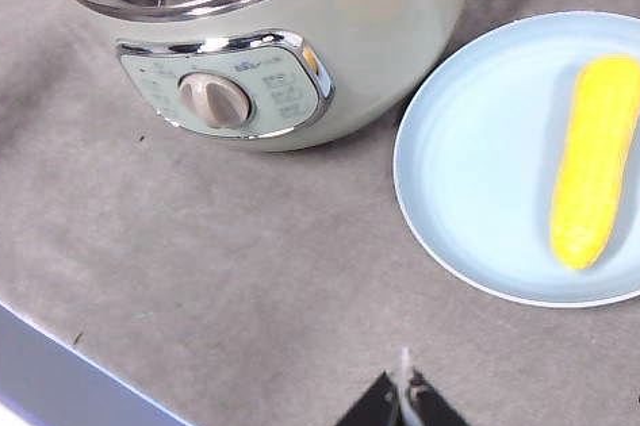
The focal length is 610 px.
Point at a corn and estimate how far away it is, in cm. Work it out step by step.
Location: (596, 160)
Edges: (563, 153), (624, 168)
Apparent size = √((624 - 563)² + (168 - 153)²) = 63 px
True size ≈ 3.4 cm
Distance from the camera = focal length × true size / apparent size = 610 × 3.4 / 63 = 32.9 cm
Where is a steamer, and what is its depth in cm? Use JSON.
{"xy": [263, 39], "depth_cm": 31.8}
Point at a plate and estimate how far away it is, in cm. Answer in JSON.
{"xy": [471, 160], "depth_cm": 38.7}
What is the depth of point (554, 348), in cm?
33.3
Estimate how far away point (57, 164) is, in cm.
47.1
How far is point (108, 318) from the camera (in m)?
0.403
